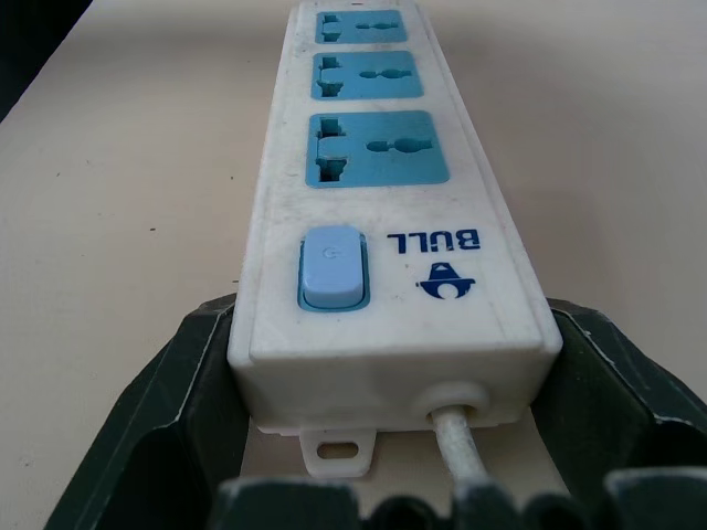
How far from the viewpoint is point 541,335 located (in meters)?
0.069

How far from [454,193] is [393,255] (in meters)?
0.022

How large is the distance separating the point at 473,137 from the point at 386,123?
2.2 cm

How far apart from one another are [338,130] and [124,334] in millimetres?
77

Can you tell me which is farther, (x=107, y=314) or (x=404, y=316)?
(x=107, y=314)

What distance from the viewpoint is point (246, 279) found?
78mm

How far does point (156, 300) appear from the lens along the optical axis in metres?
0.121

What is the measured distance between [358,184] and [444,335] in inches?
1.58

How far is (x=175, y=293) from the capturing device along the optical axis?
0.123m

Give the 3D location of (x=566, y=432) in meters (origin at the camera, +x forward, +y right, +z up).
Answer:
(0.072, 0.036, -0.028)

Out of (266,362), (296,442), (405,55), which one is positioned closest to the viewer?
(266,362)

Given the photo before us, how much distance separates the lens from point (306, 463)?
3.38 inches

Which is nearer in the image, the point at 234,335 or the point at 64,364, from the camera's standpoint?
the point at 234,335

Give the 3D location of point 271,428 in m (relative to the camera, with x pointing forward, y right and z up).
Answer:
(0.082, -0.014, -0.031)

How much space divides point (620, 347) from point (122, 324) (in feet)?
0.372

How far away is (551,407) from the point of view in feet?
0.246

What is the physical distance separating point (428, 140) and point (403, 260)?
40 mm

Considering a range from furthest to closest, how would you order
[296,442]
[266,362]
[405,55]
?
[405,55], [296,442], [266,362]

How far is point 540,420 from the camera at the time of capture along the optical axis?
7.8 centimetres

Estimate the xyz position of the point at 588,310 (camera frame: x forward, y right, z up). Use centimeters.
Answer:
(7.6, 4.2, -0.8)

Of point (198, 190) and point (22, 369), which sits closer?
point (22, 369)

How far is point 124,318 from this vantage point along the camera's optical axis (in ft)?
0.384

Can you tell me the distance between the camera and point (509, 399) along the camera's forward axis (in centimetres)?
7.8
